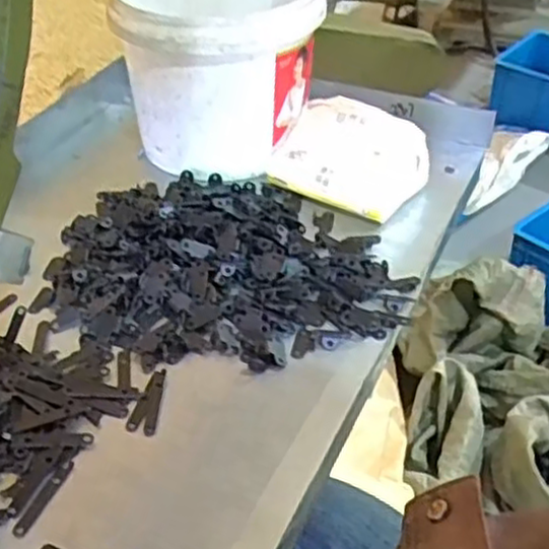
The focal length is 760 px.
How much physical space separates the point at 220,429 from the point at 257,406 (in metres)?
0.03

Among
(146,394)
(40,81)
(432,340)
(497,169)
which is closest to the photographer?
(146,394)

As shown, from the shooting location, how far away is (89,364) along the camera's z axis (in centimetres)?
52.0

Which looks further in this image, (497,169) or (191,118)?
(497,169)

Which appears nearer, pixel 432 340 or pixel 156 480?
pixel 156 480

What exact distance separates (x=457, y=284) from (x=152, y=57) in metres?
1.00

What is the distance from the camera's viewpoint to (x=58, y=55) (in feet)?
6.25

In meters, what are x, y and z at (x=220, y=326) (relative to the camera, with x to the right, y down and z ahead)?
(-0.039, 0.038, 0.552)

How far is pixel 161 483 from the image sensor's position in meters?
0.45

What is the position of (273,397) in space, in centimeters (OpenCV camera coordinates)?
(-0.1, 8.1, 50.4)

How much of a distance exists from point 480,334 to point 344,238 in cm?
94.7

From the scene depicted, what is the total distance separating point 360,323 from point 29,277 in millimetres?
261

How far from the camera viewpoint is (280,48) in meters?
0.66

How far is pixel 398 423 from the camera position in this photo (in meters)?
1.40

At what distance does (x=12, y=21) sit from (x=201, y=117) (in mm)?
399

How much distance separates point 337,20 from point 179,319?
134.4 cm

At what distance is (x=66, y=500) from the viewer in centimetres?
43.6

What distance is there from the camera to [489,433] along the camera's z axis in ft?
4.84

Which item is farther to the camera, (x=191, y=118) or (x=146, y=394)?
(x=191, y=118)

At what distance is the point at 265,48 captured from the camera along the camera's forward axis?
644mm

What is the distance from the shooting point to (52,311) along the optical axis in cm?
56.9

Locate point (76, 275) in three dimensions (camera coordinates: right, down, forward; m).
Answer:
(-0.156, 0.001, 0.596)

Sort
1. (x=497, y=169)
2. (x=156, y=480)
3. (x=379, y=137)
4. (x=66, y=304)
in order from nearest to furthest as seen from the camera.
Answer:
(x=156, y=480) < (x=66, y=304) < (x=379, y=137) < (x=497, y=169)
